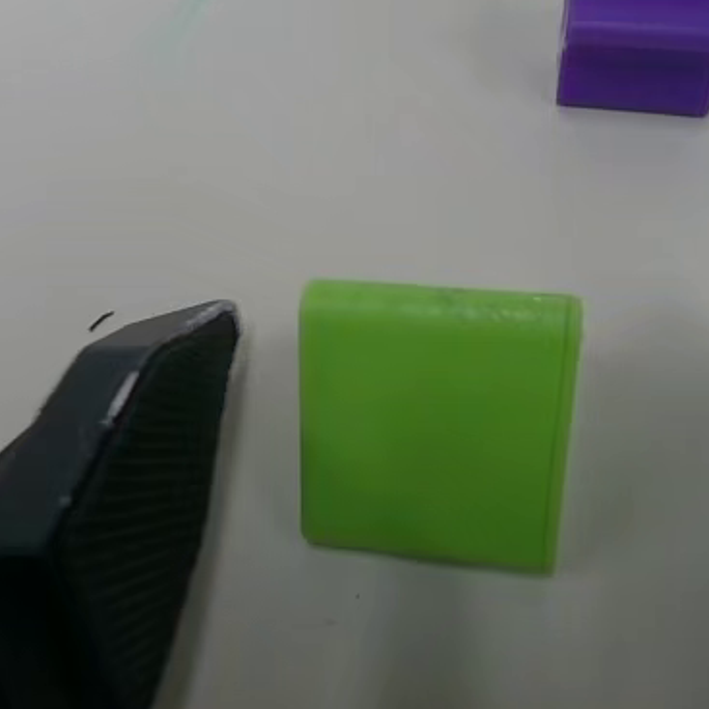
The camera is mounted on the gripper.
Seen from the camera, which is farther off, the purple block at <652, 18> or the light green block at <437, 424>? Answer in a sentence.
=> It's the purple block.
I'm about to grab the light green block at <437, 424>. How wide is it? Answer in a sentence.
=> It measures about 29 mm.
